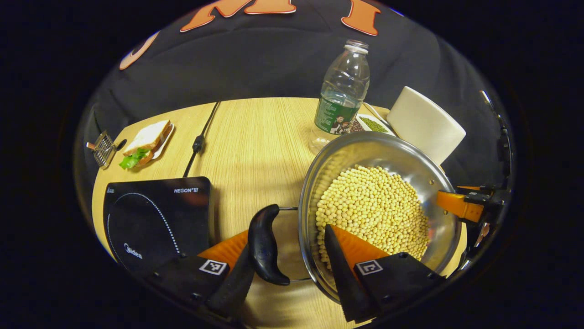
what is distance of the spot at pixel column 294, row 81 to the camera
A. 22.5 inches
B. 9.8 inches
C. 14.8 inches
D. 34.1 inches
C
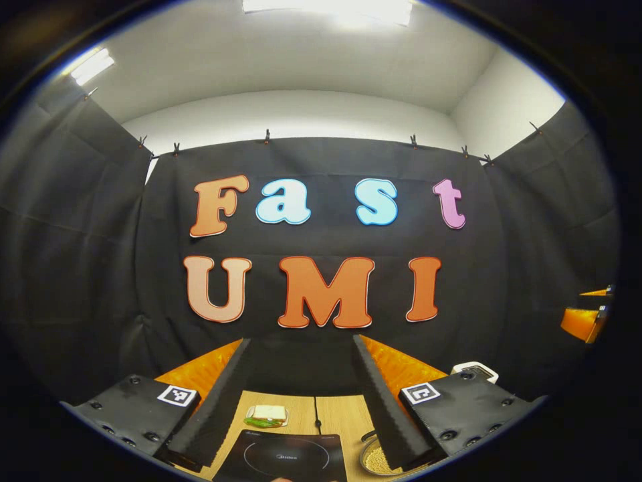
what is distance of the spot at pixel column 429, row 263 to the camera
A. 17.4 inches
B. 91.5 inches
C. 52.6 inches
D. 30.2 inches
D
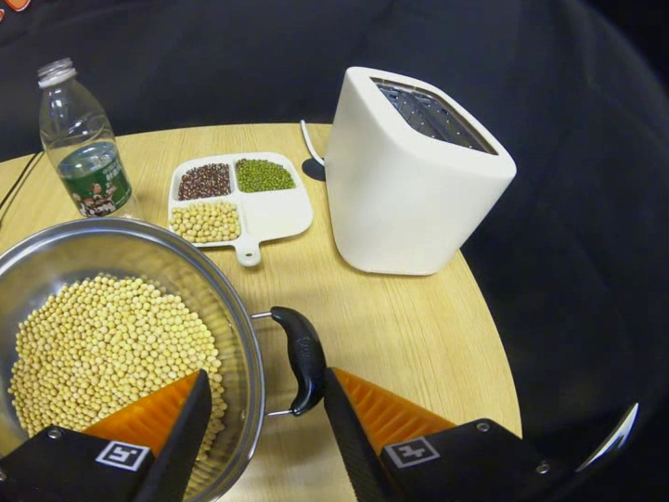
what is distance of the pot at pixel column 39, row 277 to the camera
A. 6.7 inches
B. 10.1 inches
A
